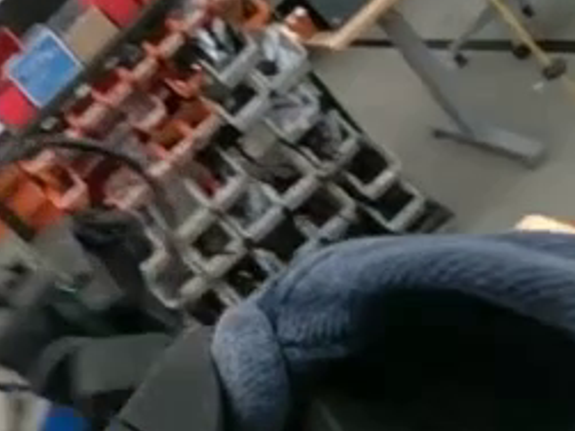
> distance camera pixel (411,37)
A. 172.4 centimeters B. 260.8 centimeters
B. 260.8 centimeters
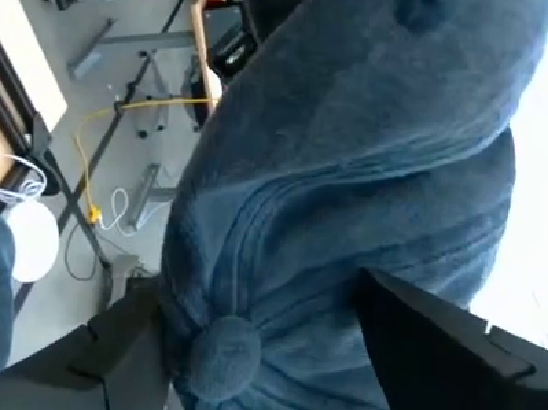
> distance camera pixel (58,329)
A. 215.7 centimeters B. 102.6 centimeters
A. 215.7 centimeters
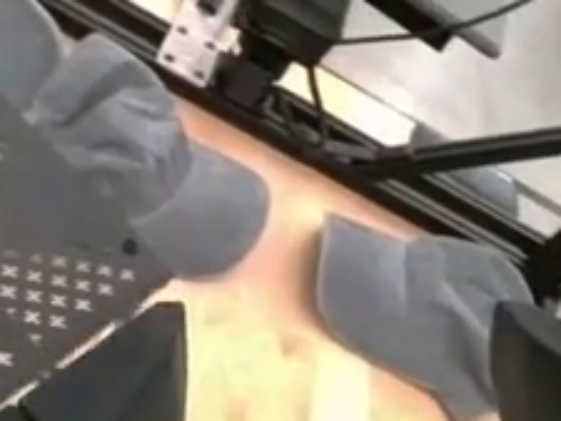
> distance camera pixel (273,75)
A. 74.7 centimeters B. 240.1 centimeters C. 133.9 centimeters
A. 74.7 centimeters
